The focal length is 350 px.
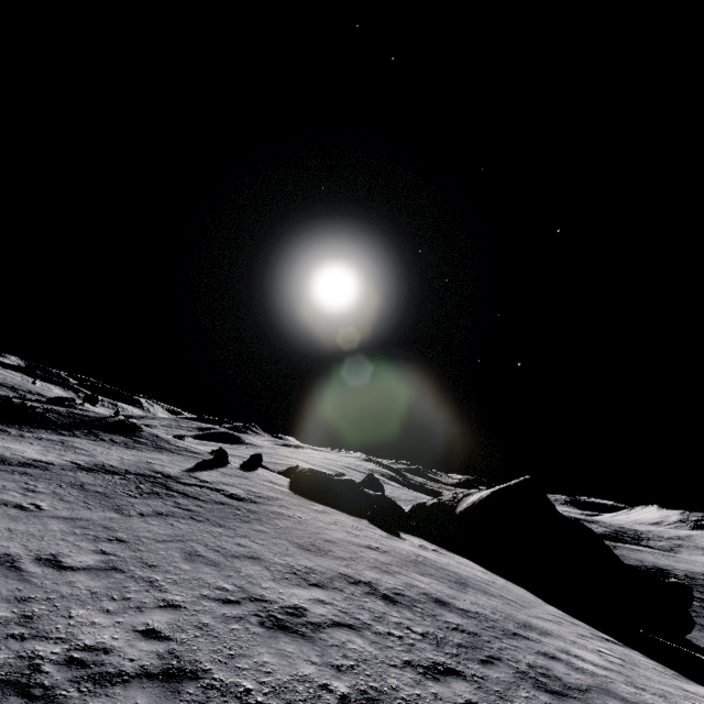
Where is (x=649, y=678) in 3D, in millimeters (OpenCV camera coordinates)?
(8097, 8875, 9578)

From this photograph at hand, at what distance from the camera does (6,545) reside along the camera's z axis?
328 inches

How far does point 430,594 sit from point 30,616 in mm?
10153

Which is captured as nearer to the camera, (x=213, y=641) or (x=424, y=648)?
(x=213, y=641)

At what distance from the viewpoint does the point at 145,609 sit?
6914 mm

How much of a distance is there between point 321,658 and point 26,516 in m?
9.88

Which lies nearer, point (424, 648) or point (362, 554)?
point (424, 648)

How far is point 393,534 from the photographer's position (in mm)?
20562

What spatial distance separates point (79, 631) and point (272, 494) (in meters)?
16.9

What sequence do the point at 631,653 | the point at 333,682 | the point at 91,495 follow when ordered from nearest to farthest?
the point at 333,682
the point at 631,653
the point at 91,495

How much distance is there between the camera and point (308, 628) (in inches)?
295

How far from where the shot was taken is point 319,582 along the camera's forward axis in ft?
33.4

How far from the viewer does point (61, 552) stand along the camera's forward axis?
28.1 feet

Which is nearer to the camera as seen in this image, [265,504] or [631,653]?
[631,653]

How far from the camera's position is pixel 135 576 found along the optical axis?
815cm

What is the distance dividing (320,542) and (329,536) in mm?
1363

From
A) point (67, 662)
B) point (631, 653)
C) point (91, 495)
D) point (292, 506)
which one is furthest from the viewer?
point (292, 506)

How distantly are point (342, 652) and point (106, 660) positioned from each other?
4052mm

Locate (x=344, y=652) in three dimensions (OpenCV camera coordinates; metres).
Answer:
(-0.14, 5.90, 6.91)

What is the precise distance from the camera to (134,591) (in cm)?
752

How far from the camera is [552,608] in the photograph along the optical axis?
14828mm

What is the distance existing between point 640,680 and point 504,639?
360 centimetres

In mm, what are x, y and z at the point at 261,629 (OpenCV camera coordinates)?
(-1825, 5585, 7078)
